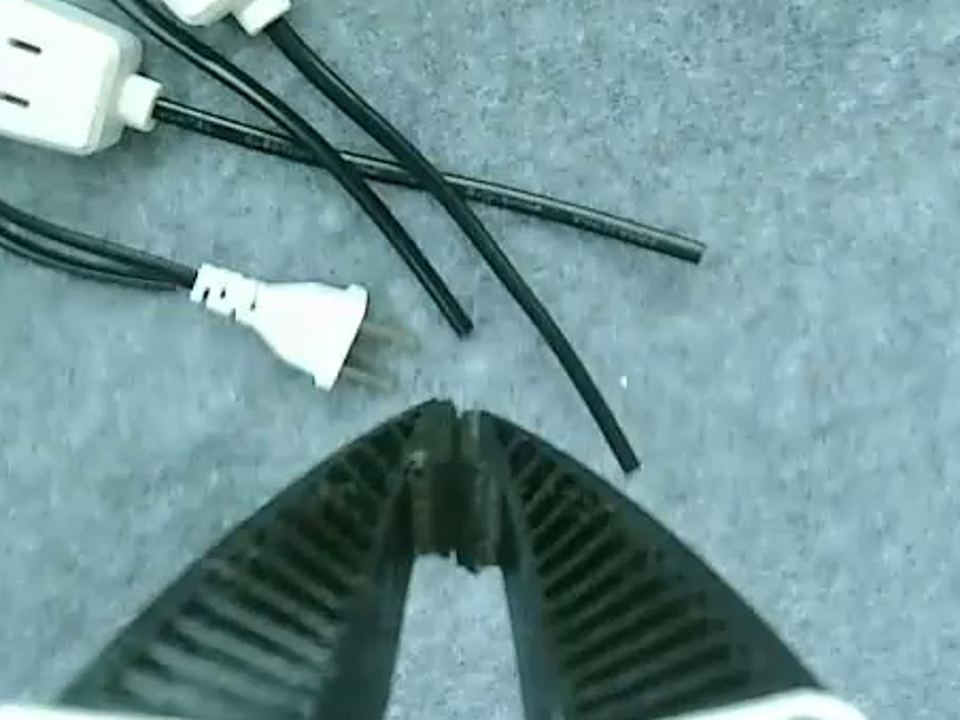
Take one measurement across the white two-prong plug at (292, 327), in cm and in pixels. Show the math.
Real size ≈ 2.0 cm
Endpoints: (274, 354), (323, 284)
Size in the image = √((323 - 274)² + (354 - 284)²) = 85 px
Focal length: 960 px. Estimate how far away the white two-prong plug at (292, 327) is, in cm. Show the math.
Depth = focal length × real size / size in the image = 960 × 2.0 / 85 = 22.6 cm
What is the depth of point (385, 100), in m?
0.22
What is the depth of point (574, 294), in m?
0.23
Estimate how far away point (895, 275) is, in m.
0.23
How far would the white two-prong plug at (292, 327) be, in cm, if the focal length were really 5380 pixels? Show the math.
Depth = focal length × real size / size in the image = 5380 × 2.0 / 85 = 126.6 cm
